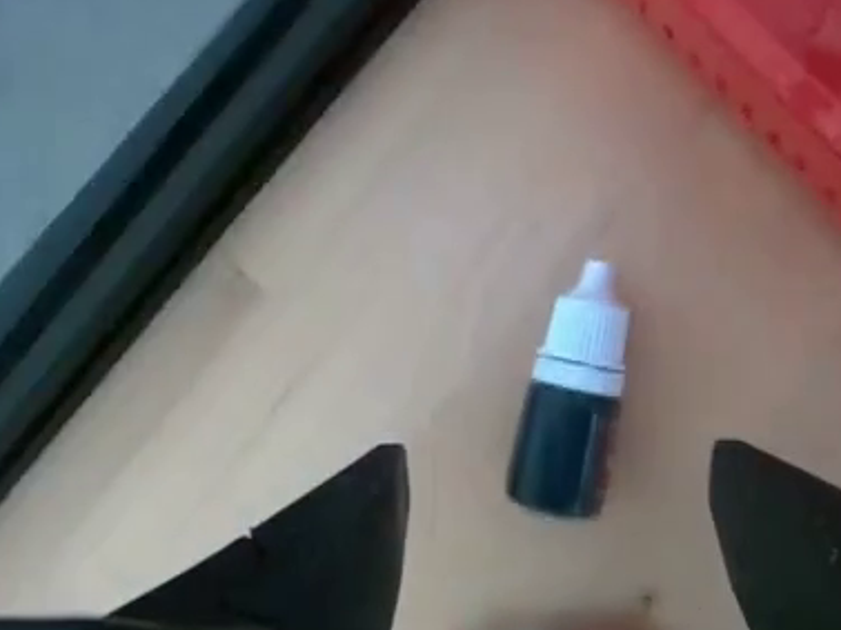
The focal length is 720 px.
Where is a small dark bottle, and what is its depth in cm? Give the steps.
Pixel: (579, 368)
Opposite edges: (551, 512), (595, 260)
Size in the image = √((595 − 551)² + (512 − 260)²) = 256 px
Actual size ≈ 4.9 cm
Distance from the camera = focal length × actual size ÷ size in the image = 720 × 4.9 ÷ 256 = 13.8 cm
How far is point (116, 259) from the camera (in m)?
0.152
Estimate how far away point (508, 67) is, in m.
0.149
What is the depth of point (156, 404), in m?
0.164
